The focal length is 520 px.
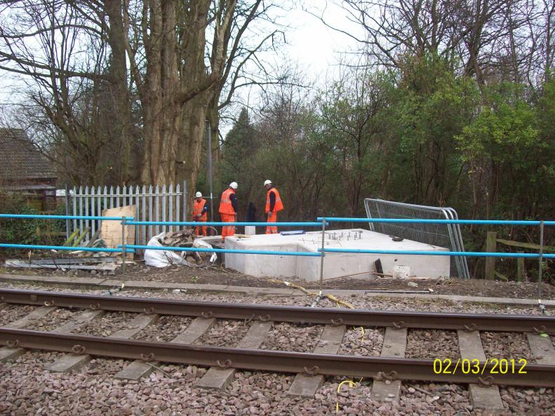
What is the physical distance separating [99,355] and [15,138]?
13927mm

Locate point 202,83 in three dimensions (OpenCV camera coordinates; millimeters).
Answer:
(-1954, -3251, 13562)

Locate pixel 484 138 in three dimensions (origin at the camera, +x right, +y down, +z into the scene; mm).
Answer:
(5232, -1756, 13172)

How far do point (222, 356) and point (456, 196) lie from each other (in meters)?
12.6

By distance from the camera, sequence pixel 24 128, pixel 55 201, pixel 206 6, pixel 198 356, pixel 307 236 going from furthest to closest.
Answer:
1. pixel 55 201
2. pixel 24 128
3. pixel 206 6
4. pixel 307 236
5. pixel 198 356

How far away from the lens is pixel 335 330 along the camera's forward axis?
596 centimetres

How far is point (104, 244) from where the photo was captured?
11.6 metres

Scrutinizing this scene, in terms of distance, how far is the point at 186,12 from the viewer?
16453mm

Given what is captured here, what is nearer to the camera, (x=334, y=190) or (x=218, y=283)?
(x=218, y=283)

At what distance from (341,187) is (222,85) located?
8864 mm

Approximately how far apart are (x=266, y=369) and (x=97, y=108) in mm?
13338

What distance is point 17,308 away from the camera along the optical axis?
23.7 feet

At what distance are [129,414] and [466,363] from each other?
3077mm

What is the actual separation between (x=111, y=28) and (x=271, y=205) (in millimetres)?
7361

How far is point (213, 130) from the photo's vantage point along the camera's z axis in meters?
25.8

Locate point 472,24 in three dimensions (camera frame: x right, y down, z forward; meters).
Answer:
(6.62, -6.22, 17.69)

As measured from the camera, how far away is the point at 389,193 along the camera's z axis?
711 inches

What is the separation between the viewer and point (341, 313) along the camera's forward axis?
6113mm

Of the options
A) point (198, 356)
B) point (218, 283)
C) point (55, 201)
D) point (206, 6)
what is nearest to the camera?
point (198, 356)

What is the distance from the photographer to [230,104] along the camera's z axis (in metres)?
28.7

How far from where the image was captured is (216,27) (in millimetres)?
17203

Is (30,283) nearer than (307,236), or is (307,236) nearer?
(30,283)

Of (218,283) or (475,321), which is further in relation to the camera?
(218,283)
